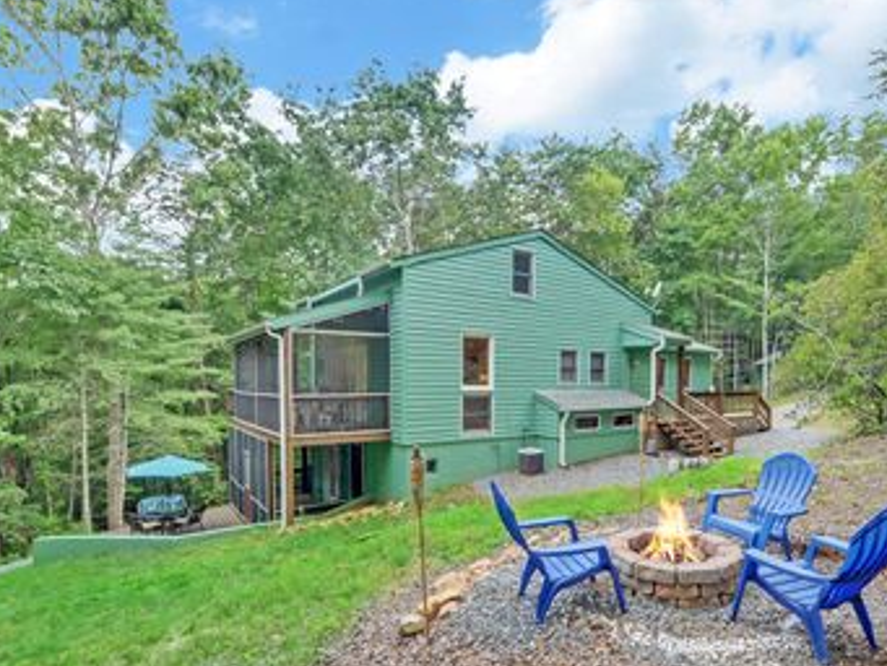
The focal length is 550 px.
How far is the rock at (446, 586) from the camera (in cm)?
500.0
